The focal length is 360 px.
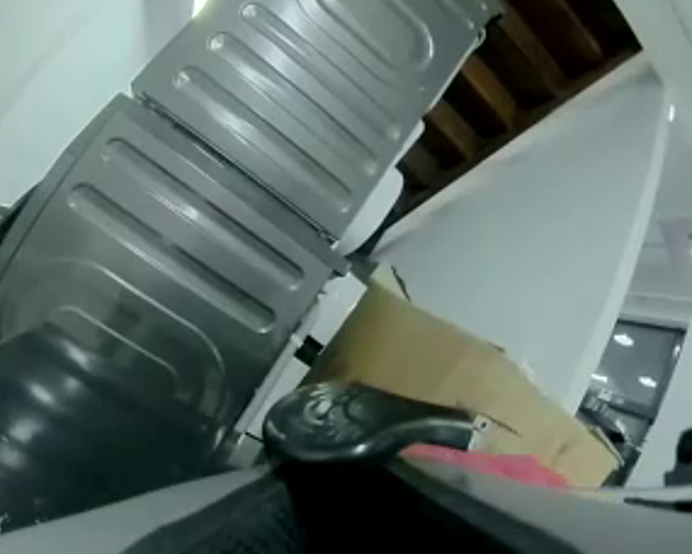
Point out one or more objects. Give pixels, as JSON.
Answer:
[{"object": "soap dispenser", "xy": [348, 516]}]

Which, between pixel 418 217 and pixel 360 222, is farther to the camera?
pixel 418 217

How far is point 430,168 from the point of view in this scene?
2.10 meters

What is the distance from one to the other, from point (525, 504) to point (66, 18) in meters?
3.11

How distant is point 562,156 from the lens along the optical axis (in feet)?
5.21

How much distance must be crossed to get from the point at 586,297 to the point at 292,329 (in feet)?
3.26

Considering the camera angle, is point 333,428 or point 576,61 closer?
point 333,428

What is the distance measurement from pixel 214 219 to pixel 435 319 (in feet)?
1.43

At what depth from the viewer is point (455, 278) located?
1744 millimetres

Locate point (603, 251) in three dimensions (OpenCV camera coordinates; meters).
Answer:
(0.899, -0.093, 1.134)

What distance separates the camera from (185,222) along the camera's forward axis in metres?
0.58

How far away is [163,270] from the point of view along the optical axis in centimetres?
57.0

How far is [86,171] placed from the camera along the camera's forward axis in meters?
0.51

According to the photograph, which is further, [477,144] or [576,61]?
[477,144]

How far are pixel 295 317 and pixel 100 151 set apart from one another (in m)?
0.44

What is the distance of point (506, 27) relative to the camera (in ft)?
4.61

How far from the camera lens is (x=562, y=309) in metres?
1.15

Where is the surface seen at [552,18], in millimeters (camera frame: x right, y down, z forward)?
(941, -1181, 1348)
